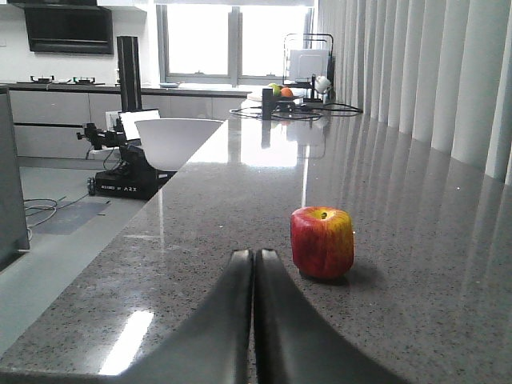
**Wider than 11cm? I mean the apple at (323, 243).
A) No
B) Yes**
A)

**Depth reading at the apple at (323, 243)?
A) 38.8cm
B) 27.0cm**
A)

